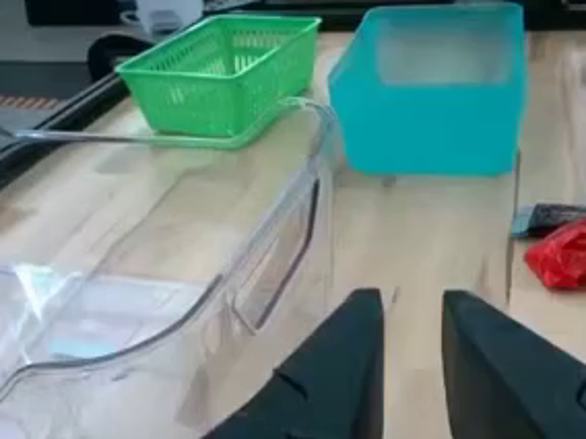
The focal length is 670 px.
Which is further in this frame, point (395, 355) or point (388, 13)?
point (388, 13)

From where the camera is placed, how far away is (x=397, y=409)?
273 millimetres

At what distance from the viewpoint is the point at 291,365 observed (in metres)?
0.078

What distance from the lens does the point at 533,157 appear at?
0.437 meters

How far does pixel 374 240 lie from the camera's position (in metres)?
0.379

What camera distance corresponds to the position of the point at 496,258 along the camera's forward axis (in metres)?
0.349

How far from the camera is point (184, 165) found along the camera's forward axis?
0.493 m

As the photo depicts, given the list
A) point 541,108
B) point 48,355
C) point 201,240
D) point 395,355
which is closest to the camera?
point 395,355

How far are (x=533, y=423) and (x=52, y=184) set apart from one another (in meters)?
0.476

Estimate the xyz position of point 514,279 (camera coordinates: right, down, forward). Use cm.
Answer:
(11.3, 3.0, 33.2)

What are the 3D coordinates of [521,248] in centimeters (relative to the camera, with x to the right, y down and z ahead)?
(12.4, 1.6, 35.3)

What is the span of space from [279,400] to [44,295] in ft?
1.103

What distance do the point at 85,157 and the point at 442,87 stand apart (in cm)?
28.5

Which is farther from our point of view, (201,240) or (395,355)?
(201,240)

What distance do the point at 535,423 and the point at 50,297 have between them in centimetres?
34.6

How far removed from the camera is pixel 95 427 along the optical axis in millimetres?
289

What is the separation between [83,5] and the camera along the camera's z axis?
4.071 m

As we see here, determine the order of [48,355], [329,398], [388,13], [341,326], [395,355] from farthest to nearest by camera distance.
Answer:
1. [388,13]
2. [48,355]
3. [395,355]
4. [341,326]
5. [329,398]

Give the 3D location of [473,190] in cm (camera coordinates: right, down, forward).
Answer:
(11.4, -1.8, 41.1)

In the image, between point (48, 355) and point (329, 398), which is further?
point (48, 355)

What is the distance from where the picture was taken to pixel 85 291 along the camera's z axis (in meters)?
0.375

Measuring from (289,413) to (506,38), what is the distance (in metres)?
0.518

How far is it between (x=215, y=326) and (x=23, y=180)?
24.7cm
